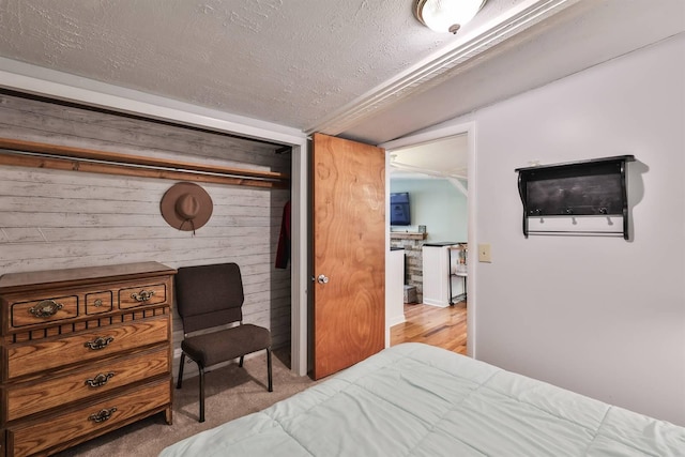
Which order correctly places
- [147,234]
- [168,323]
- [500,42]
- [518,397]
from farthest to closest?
[147,234] → [168,323] → [500,42] → [518,397]

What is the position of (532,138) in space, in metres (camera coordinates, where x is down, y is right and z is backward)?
(-0.58, 1.22, -1.94)

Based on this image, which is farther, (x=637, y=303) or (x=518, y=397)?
(x=637, y=303)

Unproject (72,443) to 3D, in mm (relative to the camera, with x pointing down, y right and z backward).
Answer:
(1177, -1479, -1646)

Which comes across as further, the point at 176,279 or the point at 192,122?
the point at 176,279

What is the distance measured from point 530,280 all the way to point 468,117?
125 centimetres

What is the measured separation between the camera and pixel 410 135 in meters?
2.68

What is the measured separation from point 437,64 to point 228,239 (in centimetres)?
219

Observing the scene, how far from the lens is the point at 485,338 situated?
7.13 feet

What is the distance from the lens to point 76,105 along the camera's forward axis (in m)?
1.90

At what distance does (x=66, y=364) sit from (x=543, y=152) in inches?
119

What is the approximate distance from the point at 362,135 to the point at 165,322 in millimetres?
2122

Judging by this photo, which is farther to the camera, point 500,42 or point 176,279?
point 176,279

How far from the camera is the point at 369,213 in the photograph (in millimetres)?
2840

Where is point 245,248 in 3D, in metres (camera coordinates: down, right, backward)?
(0.20, -0.94, -2.91)

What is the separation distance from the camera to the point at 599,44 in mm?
1485

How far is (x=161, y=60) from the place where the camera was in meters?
1.52

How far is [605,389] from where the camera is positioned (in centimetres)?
167

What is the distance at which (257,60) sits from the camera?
5.10ft

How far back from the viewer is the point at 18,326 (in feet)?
4.94

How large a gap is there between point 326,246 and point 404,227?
176 inches

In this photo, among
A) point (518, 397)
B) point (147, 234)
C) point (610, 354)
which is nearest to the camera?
point (518, 397)

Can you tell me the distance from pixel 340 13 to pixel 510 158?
1.46 metres
